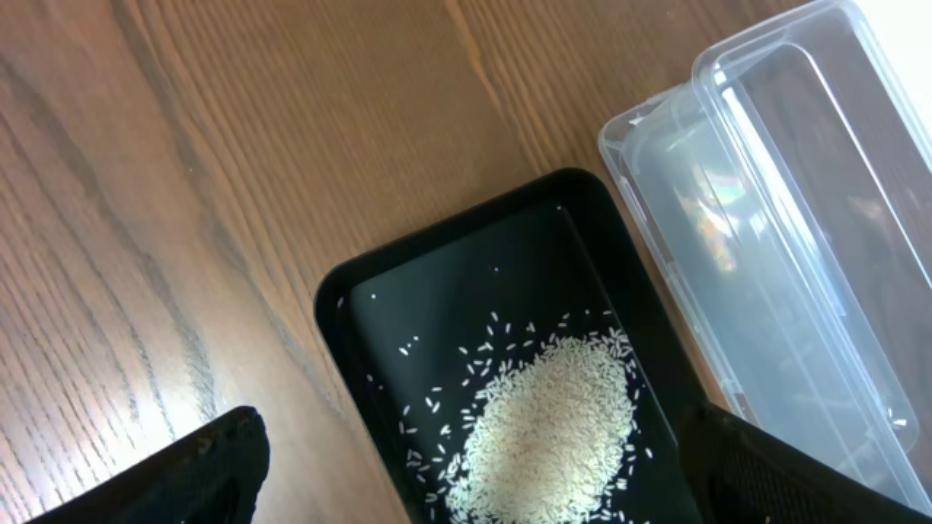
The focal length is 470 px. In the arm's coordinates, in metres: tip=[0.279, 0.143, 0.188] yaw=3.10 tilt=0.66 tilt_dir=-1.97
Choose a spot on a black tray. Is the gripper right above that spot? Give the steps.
Black tray: at (529, 259)
Going straight down, the gripper lands at: (380, 367)
Gap right in the picture: about 0.093 m
Gap up in the picture: about 0.069 m
Picture right, in the arm's axes = (cos(yaw), sin(yaw)) = (cos(3.10), sin(3.10)) = (-0.999, 0.042)
Picture up, in the arm's axes = (-sin(yaw), cos(yaw)) = (-0.042, -0.999)
Move = gap right * picture right + gap up * picture up = 0.093 * (-0.999, 0.042) + 0.069 * (-0.042, -0.999) = (-0.096, -0.065) m
Target = tip + move = (0.279, 0.143) + (-0.096, -0.065) = (0.183, 0.078) m
Length of the move = sqrt((-0.096)^2 + (-0.065)^2) = 0.116 m
Lined up (within 0.02 m)? 0.116 >= 0.02, so no
